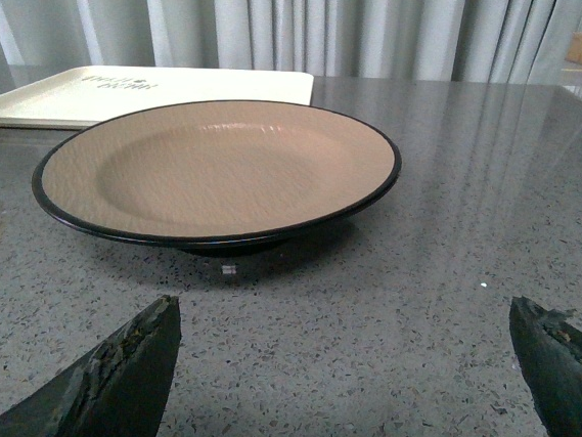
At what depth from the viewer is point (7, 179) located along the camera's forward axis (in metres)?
0.339

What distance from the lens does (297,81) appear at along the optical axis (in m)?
0.618

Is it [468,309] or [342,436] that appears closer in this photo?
[342,436]

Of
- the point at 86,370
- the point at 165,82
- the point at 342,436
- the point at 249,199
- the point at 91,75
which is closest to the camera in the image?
the point at 86,370

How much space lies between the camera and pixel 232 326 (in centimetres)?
19.7

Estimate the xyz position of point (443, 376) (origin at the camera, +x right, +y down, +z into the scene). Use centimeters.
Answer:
(6.6, 6.8, 17.3)

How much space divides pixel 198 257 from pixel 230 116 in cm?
15.1

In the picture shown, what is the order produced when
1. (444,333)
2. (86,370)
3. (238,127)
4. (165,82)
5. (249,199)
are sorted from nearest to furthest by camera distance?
(86,370), (444,333), (249,199), (238,127), (165,82)

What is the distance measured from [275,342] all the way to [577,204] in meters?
0.267

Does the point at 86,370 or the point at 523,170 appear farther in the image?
the point at 523,170

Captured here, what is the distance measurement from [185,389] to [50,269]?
123mm

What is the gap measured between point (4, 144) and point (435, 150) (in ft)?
1.407

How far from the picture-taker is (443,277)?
0.755 ft

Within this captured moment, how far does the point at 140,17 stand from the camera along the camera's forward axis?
694 millimetres

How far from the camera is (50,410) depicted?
6.4 centimetres

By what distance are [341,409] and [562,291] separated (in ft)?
0.487

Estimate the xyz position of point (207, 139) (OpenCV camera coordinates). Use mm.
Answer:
(-69, -65, 336)

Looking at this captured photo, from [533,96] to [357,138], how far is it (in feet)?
1.455

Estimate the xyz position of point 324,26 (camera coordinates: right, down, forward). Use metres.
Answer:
(0.055, -0.311, 0.653)

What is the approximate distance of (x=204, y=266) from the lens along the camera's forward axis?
0.237m

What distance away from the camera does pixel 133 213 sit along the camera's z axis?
24.1cm

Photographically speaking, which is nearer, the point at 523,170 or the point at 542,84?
the point at 523,170

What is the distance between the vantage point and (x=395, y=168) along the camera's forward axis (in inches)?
9.37
